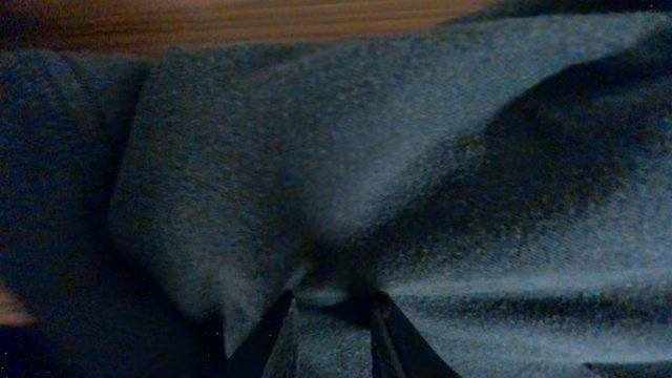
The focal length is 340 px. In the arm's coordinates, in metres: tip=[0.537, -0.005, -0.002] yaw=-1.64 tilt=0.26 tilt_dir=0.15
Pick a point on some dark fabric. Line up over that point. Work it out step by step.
Dark fabric: pixel (431, 166)
Going straight down, the gripper lands at: (335, 295)
Gap right in the image ≈ 0.028 m
Gap up in the image ≈ 0.039 m
Image right, in the arm's axes = (cos(yaw), sin(yaw)) = (cos(-1.64), sin(-1.64)) = (-0.069, -0.998)
Image up, in the arm's axes = (-sin(yaw), cos(yaw)) = (0.998, -0.069)
Move = gap right × image right + gap up × image up = 0.028 × (-0.069, -0.998) + 0.039 × (0.998, -0.069) = (0.037, -0.031) m
Target = tip + move = (0.537, -0.005) + (0.037, -0.031) = (0.574, -0.036) m
Distance to move = √(0.037² + (-0.031)²) = 0.048 m
Lined up before the move (within 0.02 m)? 0.048 ≥ 0.02, so no
